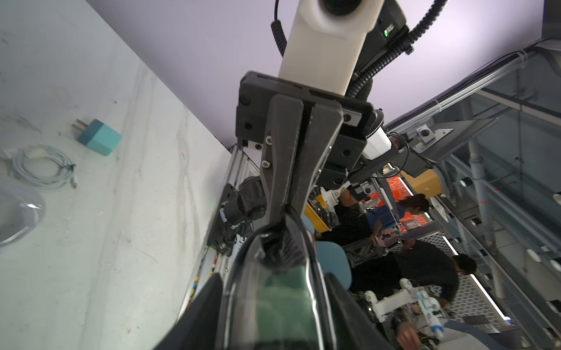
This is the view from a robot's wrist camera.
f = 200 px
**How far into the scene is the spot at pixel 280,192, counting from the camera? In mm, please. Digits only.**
105

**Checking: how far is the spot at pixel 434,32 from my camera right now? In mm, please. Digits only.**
565

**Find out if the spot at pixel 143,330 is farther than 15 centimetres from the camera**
Yes.

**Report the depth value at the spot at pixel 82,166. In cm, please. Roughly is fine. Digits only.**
31

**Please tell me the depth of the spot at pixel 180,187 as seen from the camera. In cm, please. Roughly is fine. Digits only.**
45

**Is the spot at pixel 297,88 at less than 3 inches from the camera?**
No.

